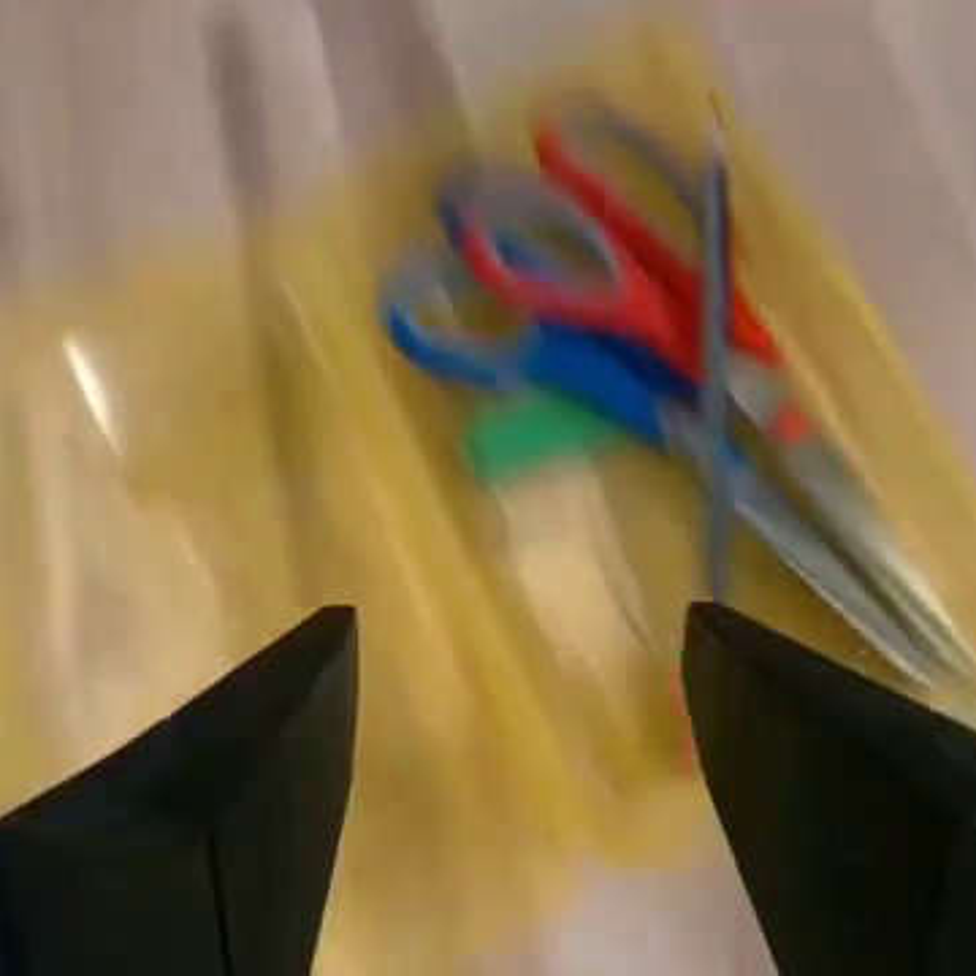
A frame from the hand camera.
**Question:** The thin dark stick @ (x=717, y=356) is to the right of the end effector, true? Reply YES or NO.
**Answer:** YES

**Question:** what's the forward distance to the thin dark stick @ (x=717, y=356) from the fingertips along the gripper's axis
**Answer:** 156 mm from the fingertips.

